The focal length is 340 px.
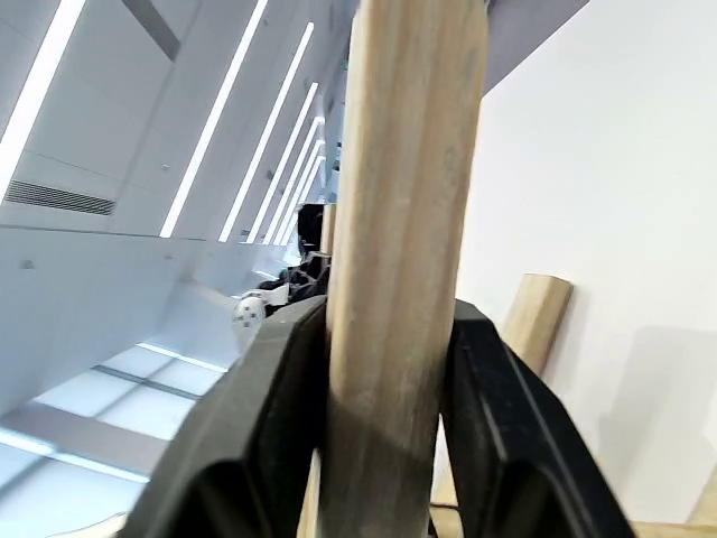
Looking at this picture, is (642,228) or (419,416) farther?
(642,228)

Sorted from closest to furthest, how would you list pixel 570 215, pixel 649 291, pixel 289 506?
pixel 289 506 < pixel 649 291 < pixel 570 215

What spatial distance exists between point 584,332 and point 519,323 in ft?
0.16

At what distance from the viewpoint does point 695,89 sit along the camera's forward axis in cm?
21.1

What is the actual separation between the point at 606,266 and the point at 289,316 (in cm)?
23.7

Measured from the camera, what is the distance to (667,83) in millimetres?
234

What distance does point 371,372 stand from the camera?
0.227ft

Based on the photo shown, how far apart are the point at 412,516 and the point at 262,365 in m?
0.05

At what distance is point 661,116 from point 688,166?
0.06m

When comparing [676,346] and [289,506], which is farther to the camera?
[676,346]

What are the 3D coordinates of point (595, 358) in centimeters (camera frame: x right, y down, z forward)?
(14.2, 4.6, 21.5)

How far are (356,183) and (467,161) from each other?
0.02 metres

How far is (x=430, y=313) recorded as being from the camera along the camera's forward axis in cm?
6.9

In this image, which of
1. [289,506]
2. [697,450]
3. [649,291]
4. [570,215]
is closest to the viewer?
[289,506]

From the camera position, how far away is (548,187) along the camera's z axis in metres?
0.33

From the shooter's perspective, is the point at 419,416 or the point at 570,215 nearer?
the point at 419,416

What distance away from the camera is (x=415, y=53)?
6.7 cm

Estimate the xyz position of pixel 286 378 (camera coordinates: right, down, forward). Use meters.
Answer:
(-0.015, 0.016, 0.060)

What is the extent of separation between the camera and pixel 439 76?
0.221 ft

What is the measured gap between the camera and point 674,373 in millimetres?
169

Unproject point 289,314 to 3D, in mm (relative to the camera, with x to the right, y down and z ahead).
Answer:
(-19, 7, 78)

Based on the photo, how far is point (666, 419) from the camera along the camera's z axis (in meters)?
0.17
